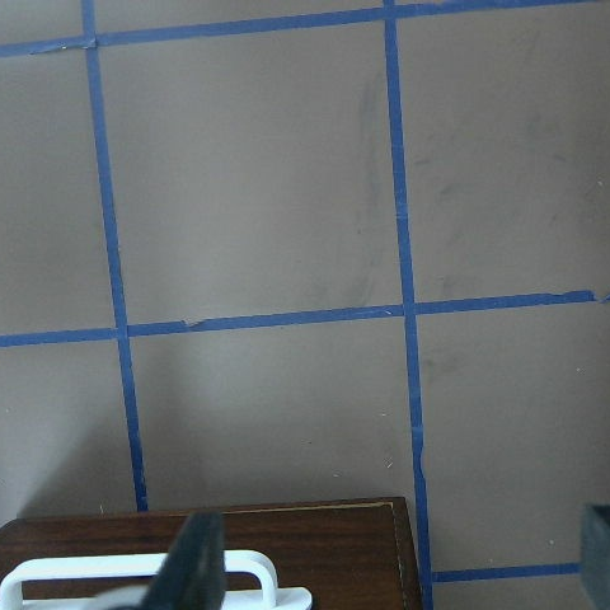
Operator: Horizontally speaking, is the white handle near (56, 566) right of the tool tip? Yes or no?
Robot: No.
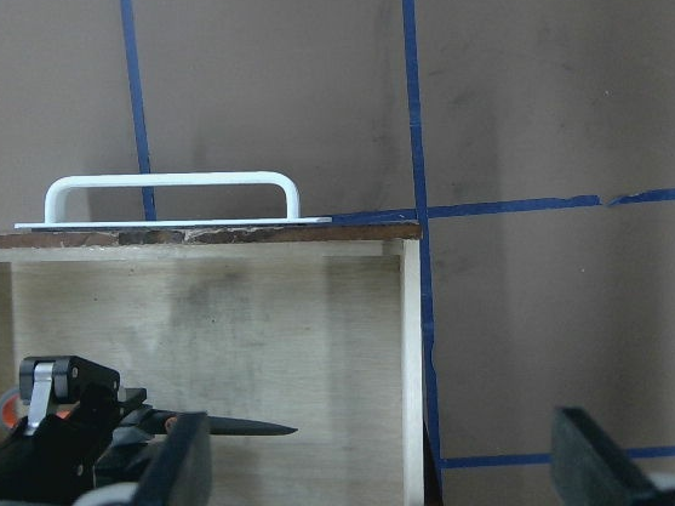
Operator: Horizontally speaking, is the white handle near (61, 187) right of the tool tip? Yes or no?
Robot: No.
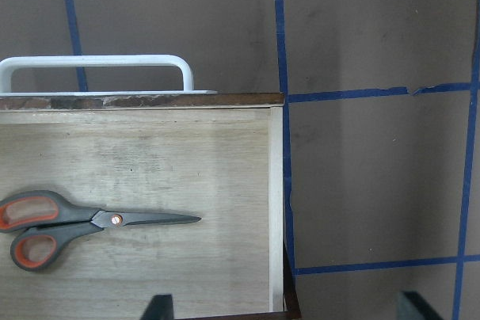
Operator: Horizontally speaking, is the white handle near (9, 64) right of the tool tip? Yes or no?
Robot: No.
